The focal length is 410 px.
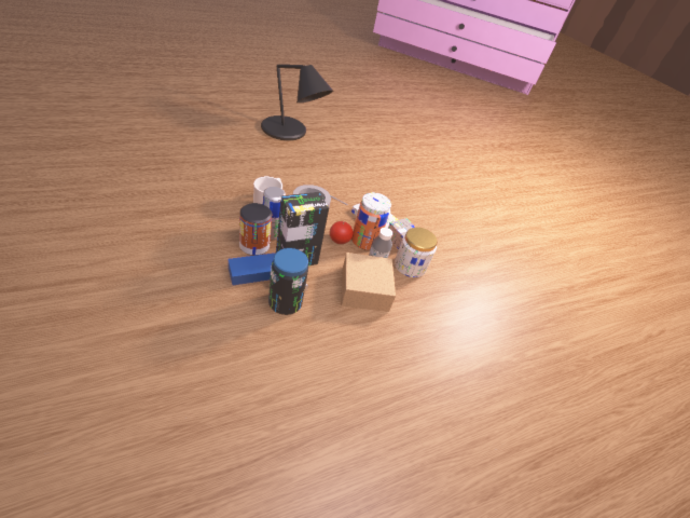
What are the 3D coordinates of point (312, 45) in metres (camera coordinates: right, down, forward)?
(-0.176, -1.137, 2.194)

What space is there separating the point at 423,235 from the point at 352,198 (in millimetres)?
325

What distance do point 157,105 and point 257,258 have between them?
85.3 centimetres

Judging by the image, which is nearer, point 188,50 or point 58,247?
point 58,247

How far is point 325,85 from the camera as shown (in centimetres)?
125.4

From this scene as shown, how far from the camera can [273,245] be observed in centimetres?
104.7

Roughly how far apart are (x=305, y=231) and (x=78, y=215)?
0.564m

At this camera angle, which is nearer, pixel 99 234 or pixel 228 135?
pixel 99 234

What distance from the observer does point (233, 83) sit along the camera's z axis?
5.519ft

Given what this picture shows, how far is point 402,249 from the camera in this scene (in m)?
1.022

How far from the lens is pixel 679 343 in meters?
1.067

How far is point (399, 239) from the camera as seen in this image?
1.109m

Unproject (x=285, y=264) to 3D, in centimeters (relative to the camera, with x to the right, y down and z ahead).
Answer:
(-11.9, 1.2, 81.4)

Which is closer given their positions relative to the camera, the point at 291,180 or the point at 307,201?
the point at 307,201

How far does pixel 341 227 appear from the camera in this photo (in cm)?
106.1

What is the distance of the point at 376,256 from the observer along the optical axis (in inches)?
39.74

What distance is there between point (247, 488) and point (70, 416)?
0.315 m
